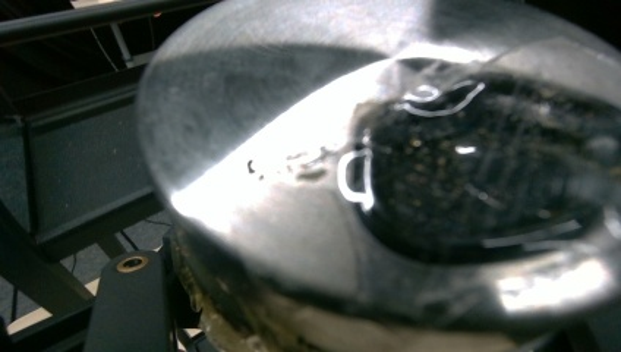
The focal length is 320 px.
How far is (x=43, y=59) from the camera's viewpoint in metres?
1.526

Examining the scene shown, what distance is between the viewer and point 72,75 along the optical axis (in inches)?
63.87

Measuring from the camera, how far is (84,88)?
0.160m

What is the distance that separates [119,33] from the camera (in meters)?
1.553

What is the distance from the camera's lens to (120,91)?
16.5 cm

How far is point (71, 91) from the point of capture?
0.158 meters

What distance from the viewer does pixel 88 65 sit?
1634 millimetres
